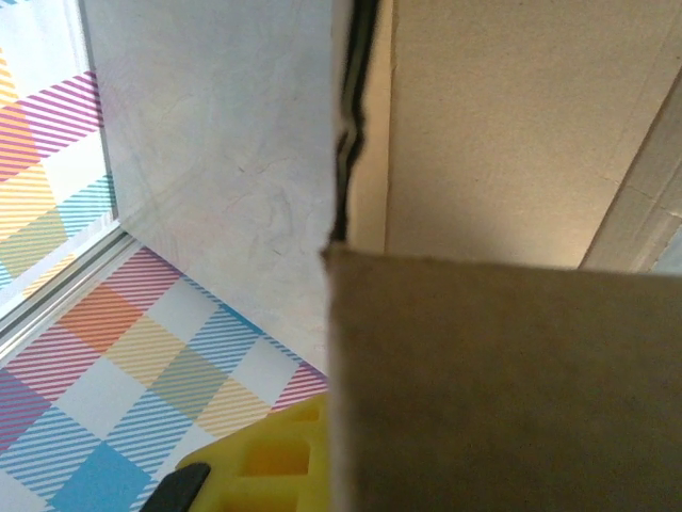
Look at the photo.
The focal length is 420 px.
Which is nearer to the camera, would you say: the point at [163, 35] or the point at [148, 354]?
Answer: The point at [163, 35].
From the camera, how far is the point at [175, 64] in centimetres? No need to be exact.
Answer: 37cm.
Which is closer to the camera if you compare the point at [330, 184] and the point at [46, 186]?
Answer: The point at [330, 184].
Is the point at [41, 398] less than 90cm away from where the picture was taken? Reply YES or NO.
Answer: YES.
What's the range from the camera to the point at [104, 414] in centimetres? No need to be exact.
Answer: 60cm.
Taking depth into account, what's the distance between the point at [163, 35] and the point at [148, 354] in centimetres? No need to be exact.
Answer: 48cm.
